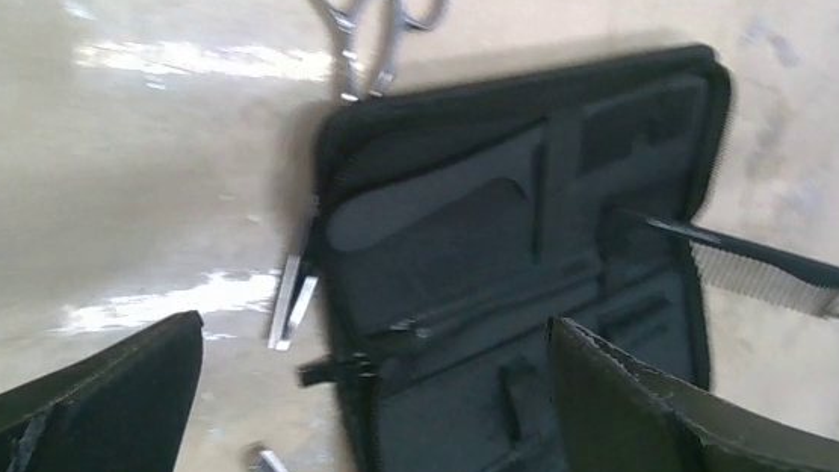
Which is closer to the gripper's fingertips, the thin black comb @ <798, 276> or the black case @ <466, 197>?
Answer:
the black case
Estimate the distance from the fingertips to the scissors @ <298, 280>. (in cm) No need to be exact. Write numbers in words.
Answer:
eight centimetres
